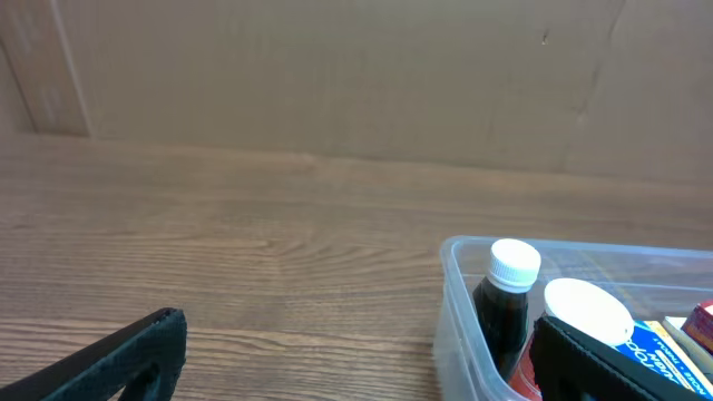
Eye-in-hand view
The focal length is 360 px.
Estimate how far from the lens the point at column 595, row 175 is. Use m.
0.642 meters

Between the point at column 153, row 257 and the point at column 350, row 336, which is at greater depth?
the point at column 153, row 257

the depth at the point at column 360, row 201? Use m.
0.494 meters

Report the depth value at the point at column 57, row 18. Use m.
0.496 meters

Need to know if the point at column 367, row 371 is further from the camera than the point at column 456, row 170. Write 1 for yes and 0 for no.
0

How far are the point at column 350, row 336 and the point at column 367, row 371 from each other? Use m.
0.033 meters

